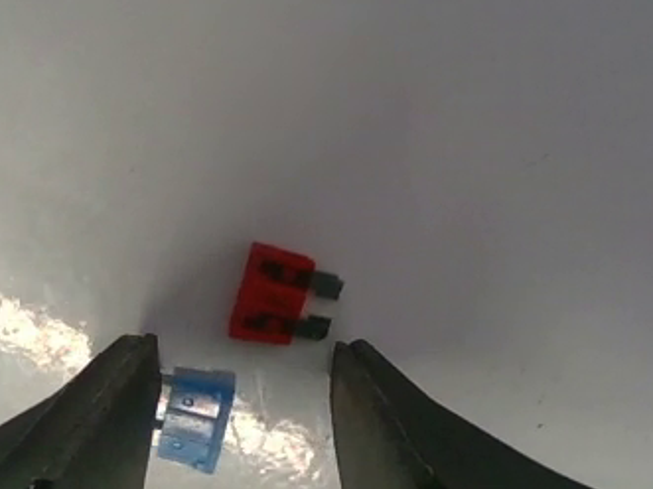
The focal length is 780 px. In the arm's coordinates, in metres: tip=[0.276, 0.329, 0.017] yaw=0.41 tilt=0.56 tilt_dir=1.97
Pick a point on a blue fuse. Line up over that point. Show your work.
Blue fuse: pixel (202, 395)
Where the gripper would land: (229, 345)
Offset right in the picture ≈ -0.006 m
Offset up in the picture ≈ -0.012 m
Picture right, in the arm's axes = (cos(yaw), sin(yaw)) = (cos(0.41), sin(0.41)) = (0.917, 0.399)
Picture up, in the arm's axes = (-sin(yaw), cos(yaw)) = (-0.399, 0.917)
Move = offset right * picture right + offset up * picture up = -0.006 * (0.917, 0.399) + (-0.012) * (-0.399, 0.917) = (-0.001, -0.013) m
Target = tip + move = (0.276, 0.329) + (-0.001, -0.013) = (0.275, 0.316) m
Distance to move = sqrt((-0.001)^2 + (-0.013)^2) = 0.013 m
Already lined up (within 0.02 m)? 0.013 < 0.02, so yes
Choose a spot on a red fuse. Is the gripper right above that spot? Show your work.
Red fuse: pixel (281, 277)
Where the gripper would land: (229, 345)
Offset right in the picture ≈ 0.010 m
Offset up in the picture ≈ 0.014 m
Picture right, in the arm's axes = (cos(yaw), sin(yaw)) = (cos(0.41), sin(0.41)) = (0.917, 0.399)
Picture up, in the arm's axes = (-sin(yaw), cos(yaw)) = (-0.399, 0.917)
Move = offset right * picture right + offset up * picture up = 0.010 * (0.917, 0.399) + 0.014 * (-0.399, 0.917) = (0.004, 0.017) m
Target = tip + move = (0.276, 0.329) + (0.004, 0.017) = (0.280, 0.346) m
Distance to move = sqrt(0.004^2 + 0.017^2) = 0.017 m
Lined up (within 0.02 m)? 0.017 < 0.02, so yes
